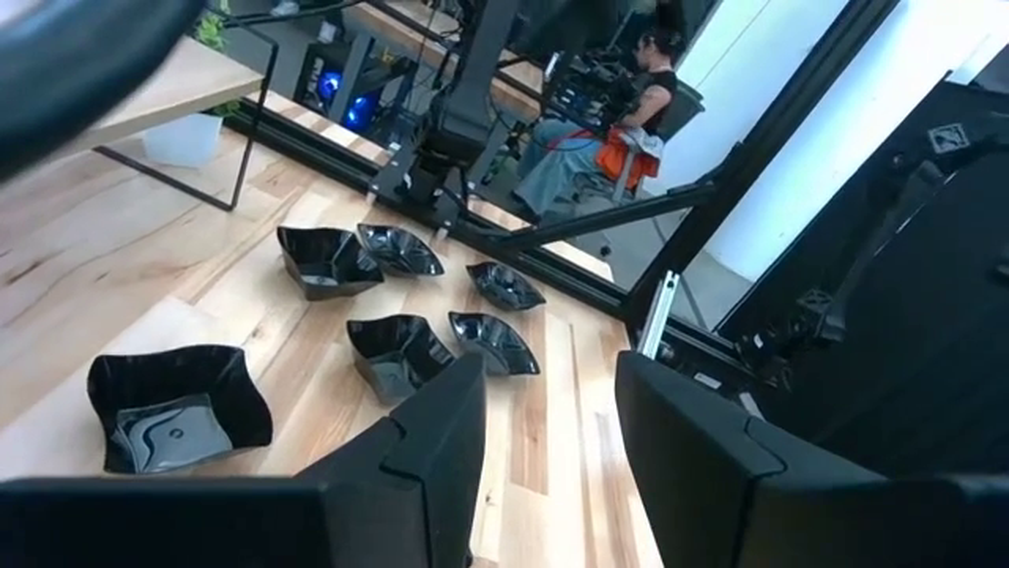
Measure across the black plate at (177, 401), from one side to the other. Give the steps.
True size ≈ 7.4 cm
Edge pixels: (174, 351), (186, 465)
Size in pixels = √((186 - 174)² + (465 - 351)²) = 115 px
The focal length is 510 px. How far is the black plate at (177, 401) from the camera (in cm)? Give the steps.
Depth = focal length · true size / size in pixels = 510 · 7.4 / 115 = 32.8 cm
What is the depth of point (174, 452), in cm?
31.0
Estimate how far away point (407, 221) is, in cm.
70.1
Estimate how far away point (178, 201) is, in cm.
51.0
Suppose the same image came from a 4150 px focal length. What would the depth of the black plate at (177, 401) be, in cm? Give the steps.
Depth = focal length · true size / size in pixels = 4150 · 7.4 / 115 = 267.0 cm
